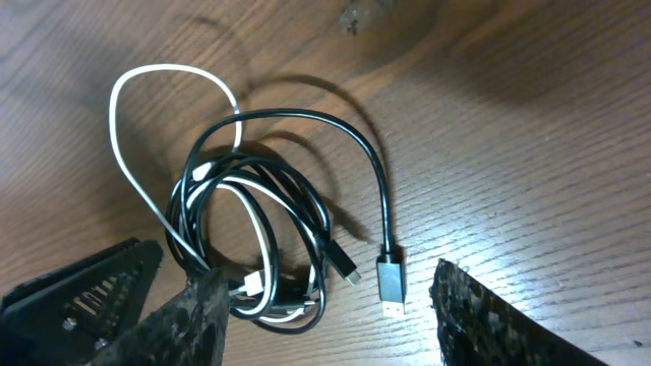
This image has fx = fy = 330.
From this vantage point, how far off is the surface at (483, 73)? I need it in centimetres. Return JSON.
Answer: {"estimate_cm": 15.6}
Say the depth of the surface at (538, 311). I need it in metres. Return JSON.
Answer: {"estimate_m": 0.168}
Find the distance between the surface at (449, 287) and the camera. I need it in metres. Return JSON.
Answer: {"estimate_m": 0.082}
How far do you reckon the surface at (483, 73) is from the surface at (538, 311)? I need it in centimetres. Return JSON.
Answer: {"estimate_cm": 12.4}
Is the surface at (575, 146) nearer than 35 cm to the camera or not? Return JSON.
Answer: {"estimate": true}
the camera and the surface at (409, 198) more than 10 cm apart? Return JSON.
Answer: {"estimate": true}
